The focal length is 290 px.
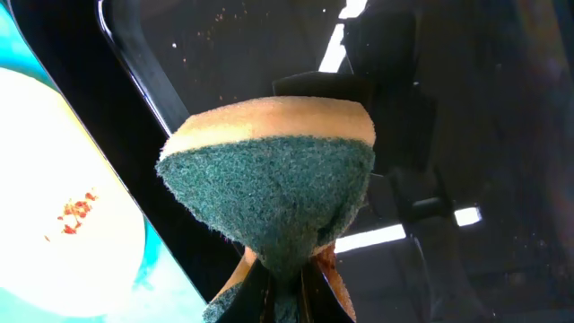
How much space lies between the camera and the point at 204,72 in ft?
0.46

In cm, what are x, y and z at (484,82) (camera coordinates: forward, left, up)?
(11.3, -7.8, 3.0)

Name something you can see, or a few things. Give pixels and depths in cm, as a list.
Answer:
- sponge (268, 197): 7.7 cm

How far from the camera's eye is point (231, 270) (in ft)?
0.60

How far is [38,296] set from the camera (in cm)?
23.6

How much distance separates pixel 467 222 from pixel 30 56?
0.25 meters

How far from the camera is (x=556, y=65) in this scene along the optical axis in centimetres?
10.5

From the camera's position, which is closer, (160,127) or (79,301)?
(160,127)

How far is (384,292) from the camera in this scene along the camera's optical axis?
6.39 inches

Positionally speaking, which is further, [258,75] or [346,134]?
[258,75]

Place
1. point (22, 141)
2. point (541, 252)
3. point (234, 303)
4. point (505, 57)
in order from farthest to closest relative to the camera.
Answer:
point (22, 141)
point (541, 252)
point (505, 57)
point (234, 303)

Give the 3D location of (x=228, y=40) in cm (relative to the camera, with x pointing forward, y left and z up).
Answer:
(13.3, 2.6, 5.5)

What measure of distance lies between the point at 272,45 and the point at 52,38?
99 millimetres

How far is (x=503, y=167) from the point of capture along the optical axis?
12.2 cm

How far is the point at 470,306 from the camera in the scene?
5.93 inches

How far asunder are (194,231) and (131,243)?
0.07 metres

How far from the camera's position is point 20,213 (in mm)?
222

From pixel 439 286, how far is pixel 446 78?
107 millimetres
